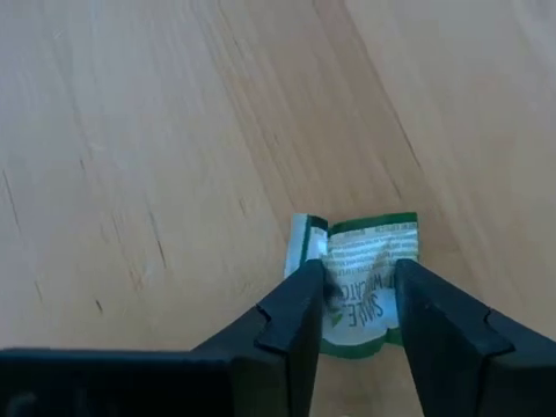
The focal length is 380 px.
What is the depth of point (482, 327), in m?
0.066
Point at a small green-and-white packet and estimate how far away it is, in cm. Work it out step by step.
Pixel: (366, 269)
Edge pixels: (350, 220), (350, 358)
Size in the image = 358 - 220 = 138 px
Real size ≈ 3.5 cm
Distance from the camera = focal length × real size / size in the image = 380 × 3.5 / 138 = 9.6 cm
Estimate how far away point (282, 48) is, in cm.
10.5
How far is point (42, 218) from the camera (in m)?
0.104
